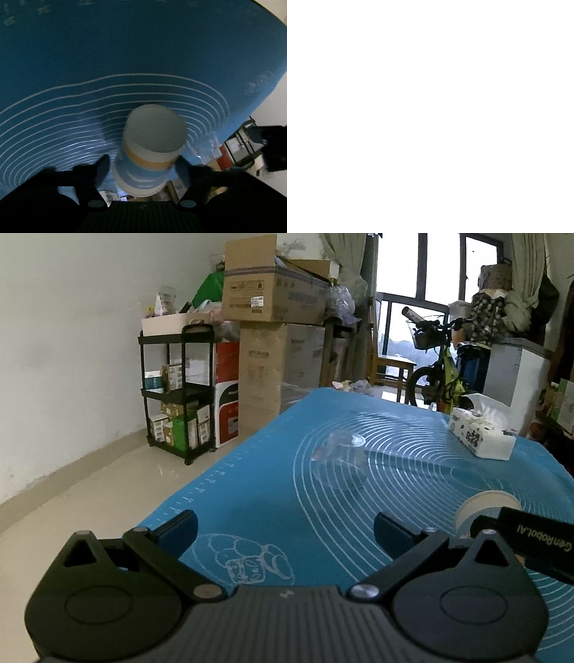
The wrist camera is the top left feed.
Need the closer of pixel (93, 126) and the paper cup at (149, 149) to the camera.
The paper cup at (149, 149)

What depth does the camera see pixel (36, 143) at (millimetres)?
99 millimetres

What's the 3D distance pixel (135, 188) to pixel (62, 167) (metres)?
0.081 metres

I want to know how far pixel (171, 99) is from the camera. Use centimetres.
12.0 centimetres

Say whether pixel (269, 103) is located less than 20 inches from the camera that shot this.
No

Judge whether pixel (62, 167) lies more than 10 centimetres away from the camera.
Yes

